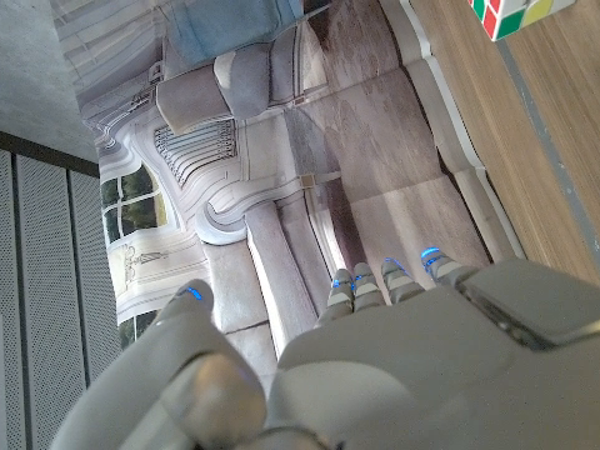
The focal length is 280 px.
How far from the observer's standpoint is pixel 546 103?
0.241 meters

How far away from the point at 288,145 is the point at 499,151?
341 millimetres

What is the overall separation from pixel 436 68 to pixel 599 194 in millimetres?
369

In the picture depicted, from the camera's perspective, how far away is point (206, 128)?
60.8cm

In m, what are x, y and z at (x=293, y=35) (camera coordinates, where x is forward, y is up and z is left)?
(0.602, 0.363, 0.011)

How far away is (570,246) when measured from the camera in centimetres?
26.3

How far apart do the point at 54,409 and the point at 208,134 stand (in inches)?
46.21

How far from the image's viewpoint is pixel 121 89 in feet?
2.626

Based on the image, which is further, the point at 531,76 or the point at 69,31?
the point at 69,31

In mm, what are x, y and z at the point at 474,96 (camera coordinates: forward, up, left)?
(389, 169, -252)

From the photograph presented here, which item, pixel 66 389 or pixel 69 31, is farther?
pixel 66 389

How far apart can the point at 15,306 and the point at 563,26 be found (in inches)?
62.38

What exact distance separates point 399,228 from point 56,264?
1460 millimetres

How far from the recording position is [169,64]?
2.460 ft

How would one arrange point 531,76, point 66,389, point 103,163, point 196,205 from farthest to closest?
point 66,389, point 103,163, point 196,205, point 531,76

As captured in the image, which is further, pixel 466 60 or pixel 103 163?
pixel 103 163

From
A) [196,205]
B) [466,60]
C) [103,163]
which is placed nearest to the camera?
[466,60]

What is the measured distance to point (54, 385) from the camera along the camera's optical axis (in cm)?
109.3

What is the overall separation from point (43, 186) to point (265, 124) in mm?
1305

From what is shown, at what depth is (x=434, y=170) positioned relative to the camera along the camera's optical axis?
440mm

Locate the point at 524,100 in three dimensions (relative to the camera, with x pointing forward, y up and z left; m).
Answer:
(0.273, 0.117, -0.231)

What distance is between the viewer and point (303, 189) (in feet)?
1.555

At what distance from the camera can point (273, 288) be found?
1.637ft
